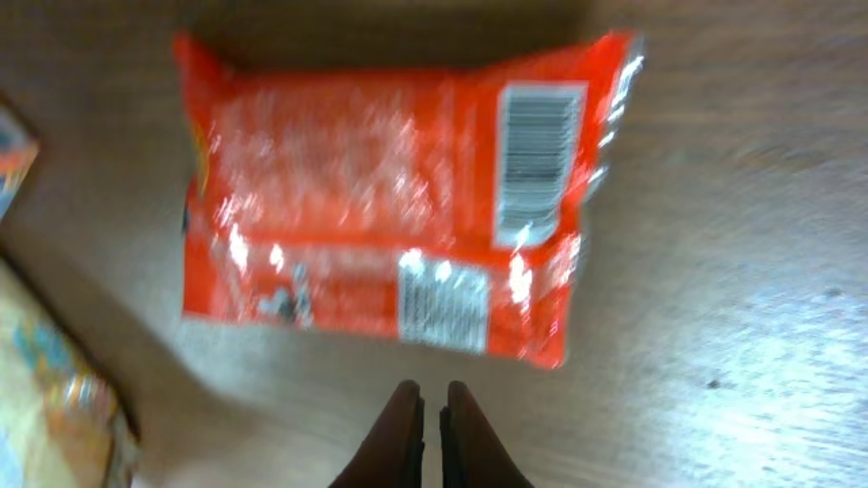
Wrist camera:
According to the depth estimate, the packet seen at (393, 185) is 12.9 centimetres from the camera.
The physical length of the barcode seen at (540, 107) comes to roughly 4.3 centimetres.
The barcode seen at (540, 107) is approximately 1.9 centimetres in width.
